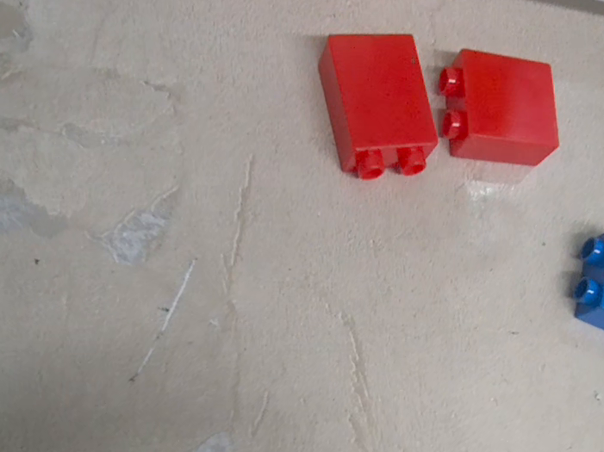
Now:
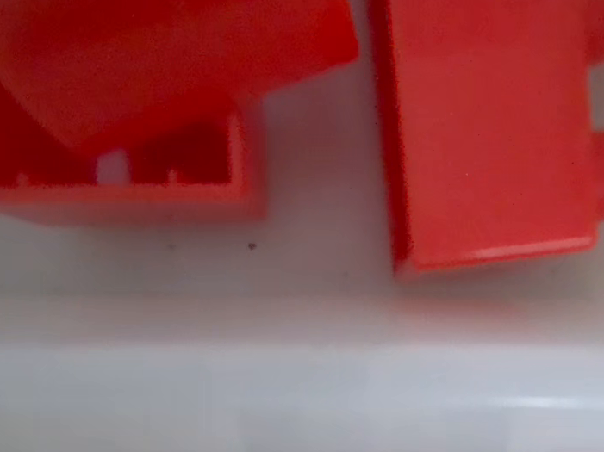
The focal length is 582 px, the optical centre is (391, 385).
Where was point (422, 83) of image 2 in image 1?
out of view
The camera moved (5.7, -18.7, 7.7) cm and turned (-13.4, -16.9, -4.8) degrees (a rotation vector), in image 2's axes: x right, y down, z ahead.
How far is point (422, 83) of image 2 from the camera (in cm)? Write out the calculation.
Same point in image 1: out of view, so can't triangulate
Depth ≈ 5.8 cm
